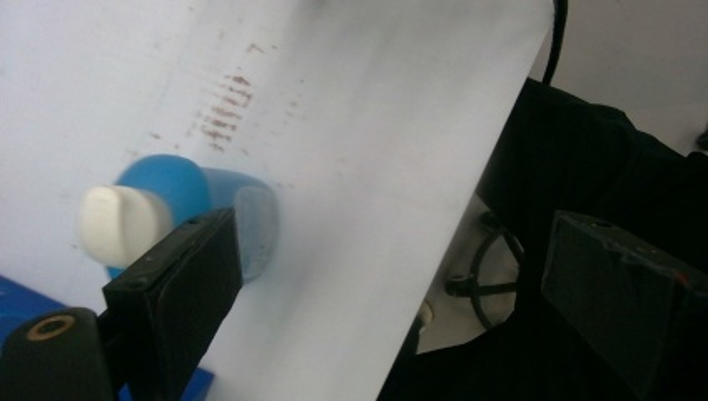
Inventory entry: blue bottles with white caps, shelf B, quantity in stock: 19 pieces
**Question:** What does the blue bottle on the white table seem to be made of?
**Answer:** Plastic

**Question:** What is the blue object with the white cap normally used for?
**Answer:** It is normally used to hold and pour out a liquid.

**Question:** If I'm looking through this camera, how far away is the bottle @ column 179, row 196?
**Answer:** It's about 164 mm away.

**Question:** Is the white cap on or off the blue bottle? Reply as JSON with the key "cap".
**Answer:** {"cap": "on"}

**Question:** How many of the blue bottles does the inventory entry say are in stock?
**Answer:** The inventory entry says 19 pieces are in stock.

